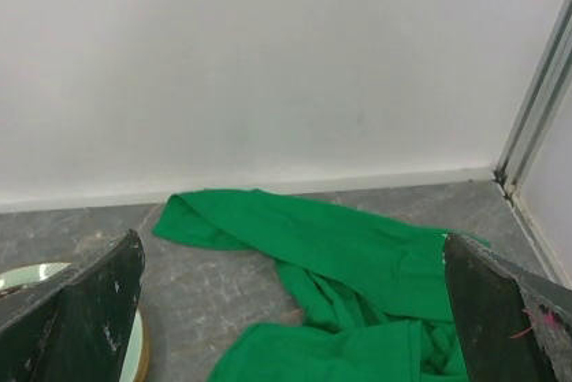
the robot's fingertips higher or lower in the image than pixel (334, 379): higher
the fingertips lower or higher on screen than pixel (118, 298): higher
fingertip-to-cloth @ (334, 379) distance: 33.0 cm
